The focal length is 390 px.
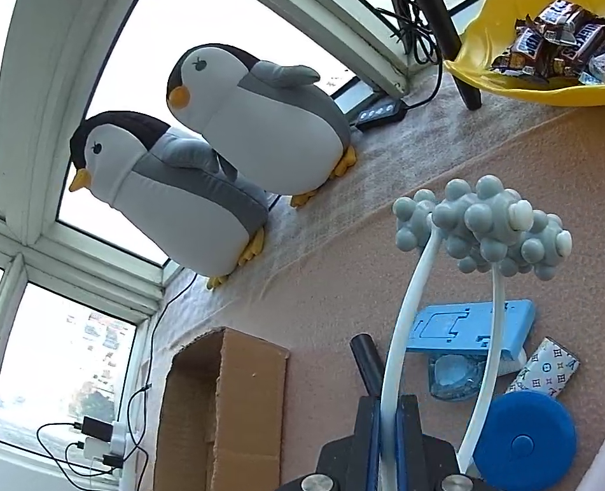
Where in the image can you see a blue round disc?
(524, 451)

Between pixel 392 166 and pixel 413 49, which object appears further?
pixel 413 49

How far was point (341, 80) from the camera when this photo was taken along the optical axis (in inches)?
17.90

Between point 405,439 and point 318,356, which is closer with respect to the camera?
point 405,439

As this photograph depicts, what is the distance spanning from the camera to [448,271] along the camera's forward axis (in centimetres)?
24.1

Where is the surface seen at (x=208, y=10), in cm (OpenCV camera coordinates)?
(-12.2, -27.4, 39.2)

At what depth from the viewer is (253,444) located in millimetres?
282

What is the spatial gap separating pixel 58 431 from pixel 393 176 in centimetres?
78.0

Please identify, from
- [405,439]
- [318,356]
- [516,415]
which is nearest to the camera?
[405,439]

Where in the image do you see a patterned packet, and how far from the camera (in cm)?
(546, 373), 14.9 cm

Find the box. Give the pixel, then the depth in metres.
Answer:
(252, 405), 0.299 metres

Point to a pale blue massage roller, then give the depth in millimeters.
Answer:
(481, 226), 116 millimeters

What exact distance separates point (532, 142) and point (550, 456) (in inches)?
7.86

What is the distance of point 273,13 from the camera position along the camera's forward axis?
0.389m

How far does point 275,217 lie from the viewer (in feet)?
1.688

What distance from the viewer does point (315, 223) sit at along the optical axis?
0.417m

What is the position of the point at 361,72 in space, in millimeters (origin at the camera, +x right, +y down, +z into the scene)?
(55, -190, 397)

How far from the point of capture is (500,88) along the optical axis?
0.217m

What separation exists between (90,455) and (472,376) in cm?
77.5

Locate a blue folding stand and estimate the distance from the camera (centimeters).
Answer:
(467, 324), 19.7 centimeters

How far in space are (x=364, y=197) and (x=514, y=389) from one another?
0.239 metres

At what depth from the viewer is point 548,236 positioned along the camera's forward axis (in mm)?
113
